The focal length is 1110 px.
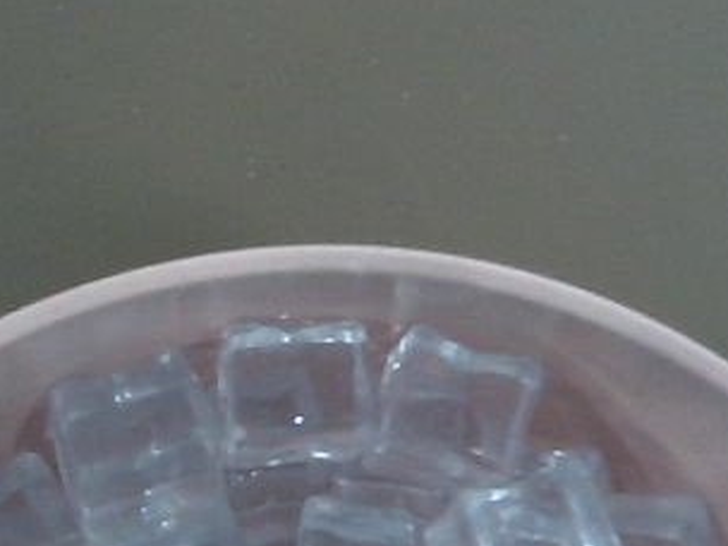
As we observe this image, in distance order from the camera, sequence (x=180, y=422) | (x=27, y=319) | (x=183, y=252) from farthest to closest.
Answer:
1. (x=183, y=252)
2. (x=180, y=422)
3. (x=27, y=319)

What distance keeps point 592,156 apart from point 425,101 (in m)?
0.040

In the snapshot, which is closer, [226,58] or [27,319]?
[27,319]

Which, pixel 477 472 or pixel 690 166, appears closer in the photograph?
pixel 477 472

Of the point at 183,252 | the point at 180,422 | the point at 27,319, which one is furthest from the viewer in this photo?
the point at 183,252

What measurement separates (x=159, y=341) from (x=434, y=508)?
54 millimetres

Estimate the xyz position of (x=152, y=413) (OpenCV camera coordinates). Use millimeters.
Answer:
(-35, 23, 188)

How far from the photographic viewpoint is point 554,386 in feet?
0.635

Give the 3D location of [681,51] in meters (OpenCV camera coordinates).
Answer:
(0.072, -0.050, 0.249)

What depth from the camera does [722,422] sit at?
0.194 m

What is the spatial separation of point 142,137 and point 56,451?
8.5cm

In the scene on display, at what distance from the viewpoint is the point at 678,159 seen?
249 millimetres

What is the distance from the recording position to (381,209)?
9.77 inches

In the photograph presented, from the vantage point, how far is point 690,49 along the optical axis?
0.818 ft

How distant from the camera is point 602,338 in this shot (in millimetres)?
190

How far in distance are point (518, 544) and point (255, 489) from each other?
0.045 meters

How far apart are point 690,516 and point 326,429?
0.065m

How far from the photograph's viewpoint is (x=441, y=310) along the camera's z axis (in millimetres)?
186

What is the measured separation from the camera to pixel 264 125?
248 millimetres

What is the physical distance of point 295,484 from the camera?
19.5 centimetres

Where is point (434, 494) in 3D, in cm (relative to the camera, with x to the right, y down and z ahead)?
(1.2, 3.7, 19.2)

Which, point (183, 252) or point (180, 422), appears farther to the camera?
point (183, 252)

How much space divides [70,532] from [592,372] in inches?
3.57
